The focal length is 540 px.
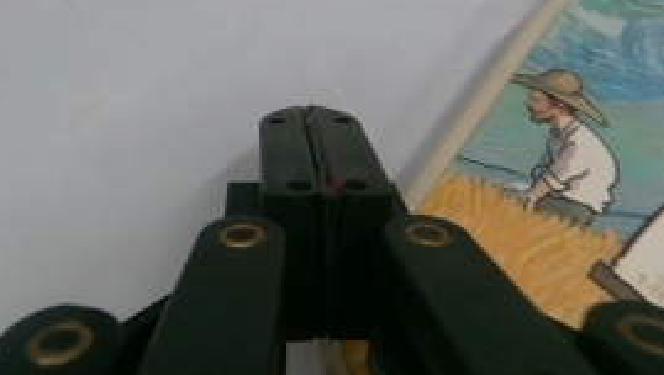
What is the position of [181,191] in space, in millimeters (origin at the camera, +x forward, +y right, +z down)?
(112, -32, 1)

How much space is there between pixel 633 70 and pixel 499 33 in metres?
0.029

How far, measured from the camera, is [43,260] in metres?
0.106

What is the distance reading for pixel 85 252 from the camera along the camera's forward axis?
0.349 ft

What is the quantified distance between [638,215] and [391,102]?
53 mm

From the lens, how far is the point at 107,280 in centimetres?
10.4

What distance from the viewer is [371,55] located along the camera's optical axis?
4.97 inches

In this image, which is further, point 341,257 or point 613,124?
point 613,124

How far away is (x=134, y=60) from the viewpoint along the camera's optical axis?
0.412 ft

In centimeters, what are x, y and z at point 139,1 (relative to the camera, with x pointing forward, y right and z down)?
(13.3, -4.9, -4.8)

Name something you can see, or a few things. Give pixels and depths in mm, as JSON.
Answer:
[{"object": "phone case", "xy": [618, 198], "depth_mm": 112}]

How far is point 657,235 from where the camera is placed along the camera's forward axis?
0.108 m

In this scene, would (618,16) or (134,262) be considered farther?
(618,16)

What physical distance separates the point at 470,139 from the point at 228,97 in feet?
0.177

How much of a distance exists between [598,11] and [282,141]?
8.6cm

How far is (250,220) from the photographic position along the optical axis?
3.07 inches

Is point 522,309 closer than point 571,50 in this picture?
Yes

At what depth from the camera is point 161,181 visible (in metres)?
0.113
